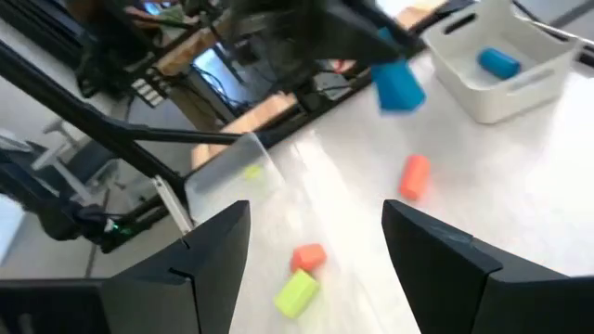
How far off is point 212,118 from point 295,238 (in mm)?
1560

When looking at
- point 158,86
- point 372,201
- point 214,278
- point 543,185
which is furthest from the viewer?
point 158,86

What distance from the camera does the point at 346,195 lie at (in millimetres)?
516

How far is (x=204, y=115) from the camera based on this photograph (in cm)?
191.7

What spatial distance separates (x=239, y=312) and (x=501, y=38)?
0.650 m

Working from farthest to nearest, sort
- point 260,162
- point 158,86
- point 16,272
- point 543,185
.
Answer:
point 16,272 > point 158,86 > point 260,162 > point 543,185

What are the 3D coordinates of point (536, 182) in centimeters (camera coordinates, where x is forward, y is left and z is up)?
(38.1, -30.8, -2.2)

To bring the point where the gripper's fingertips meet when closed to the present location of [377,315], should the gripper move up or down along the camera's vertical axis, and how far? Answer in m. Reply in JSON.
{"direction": "down", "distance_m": 0.174}

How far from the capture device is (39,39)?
2.936 m

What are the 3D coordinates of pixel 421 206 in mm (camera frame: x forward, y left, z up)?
(440, -185, -61)

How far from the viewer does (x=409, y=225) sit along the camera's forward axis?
88 millimetres

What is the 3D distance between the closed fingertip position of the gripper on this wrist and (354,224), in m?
0.385

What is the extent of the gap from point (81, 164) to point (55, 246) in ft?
4.111

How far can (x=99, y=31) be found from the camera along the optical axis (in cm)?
151.9

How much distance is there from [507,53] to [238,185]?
1.792 ft

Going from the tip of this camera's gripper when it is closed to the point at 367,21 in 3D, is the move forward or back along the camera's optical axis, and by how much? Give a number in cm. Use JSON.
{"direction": "forward", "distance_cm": 12.3}

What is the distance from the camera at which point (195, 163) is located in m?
0.786

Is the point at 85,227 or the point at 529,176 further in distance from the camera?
the point at 85,227

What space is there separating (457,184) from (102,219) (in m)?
0.762

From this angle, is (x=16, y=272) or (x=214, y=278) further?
(x=16, y=272)

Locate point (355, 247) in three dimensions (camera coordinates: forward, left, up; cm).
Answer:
(45.4, -9.0, -12.3)

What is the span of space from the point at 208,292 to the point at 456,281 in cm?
5.6

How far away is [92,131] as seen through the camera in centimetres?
55.7

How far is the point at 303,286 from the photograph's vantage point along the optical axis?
42.7 cm

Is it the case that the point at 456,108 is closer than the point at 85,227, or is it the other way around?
the point at 456,108

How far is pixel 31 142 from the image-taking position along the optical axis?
2188 millimetres

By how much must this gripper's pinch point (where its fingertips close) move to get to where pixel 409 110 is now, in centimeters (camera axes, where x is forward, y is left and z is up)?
(11.1, -7.3, 5.8)
